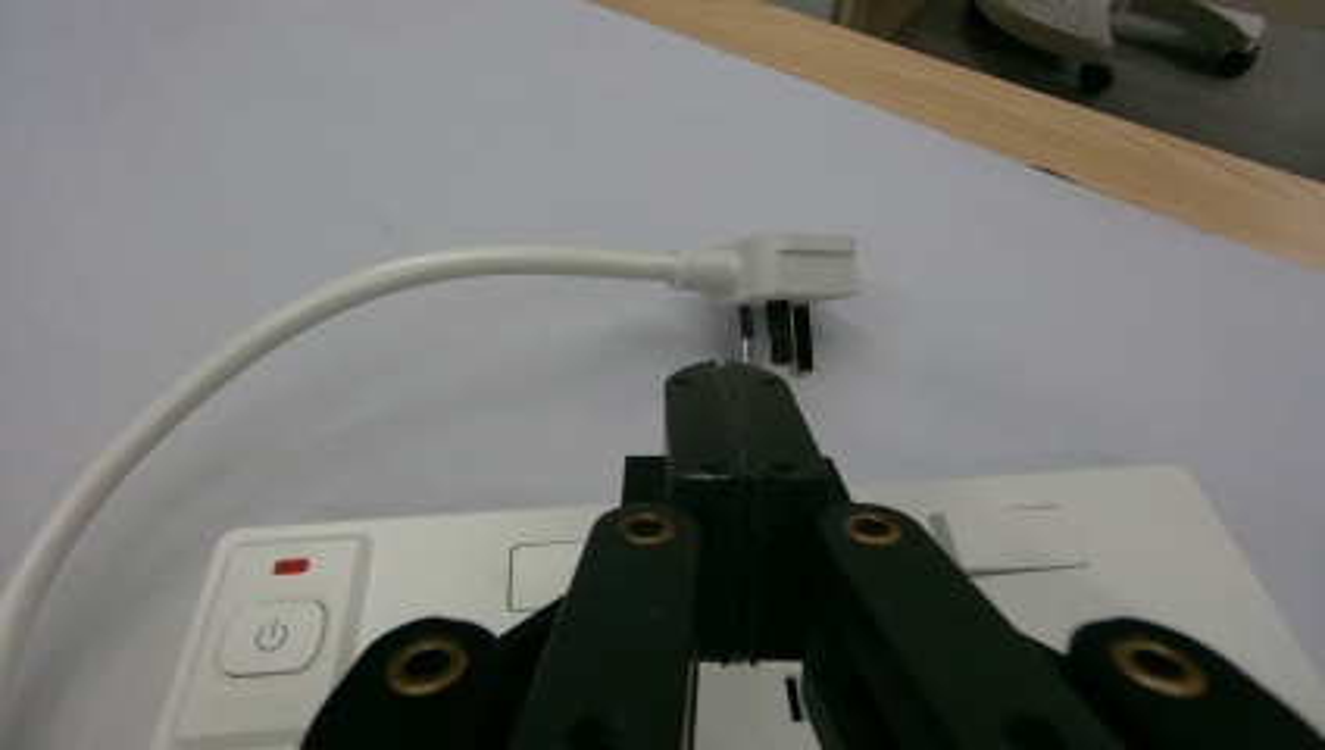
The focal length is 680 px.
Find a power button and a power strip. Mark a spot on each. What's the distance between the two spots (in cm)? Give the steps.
Power button: at (273, 632), depth ≈ 12.7 cm
Power strip: at (1082, 545), depth ≈ 14.0 cm
Offset across the image ≈ 16.1 cm
Depth offset = 14.0 - 12.7 = 1.3 cm
Total distance = √(offset across the image² + depth offset²) = √(16.1² + 1.3²) = 16.2 cm
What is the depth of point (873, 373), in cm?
19.8
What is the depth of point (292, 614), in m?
0.13
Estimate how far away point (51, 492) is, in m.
0.17
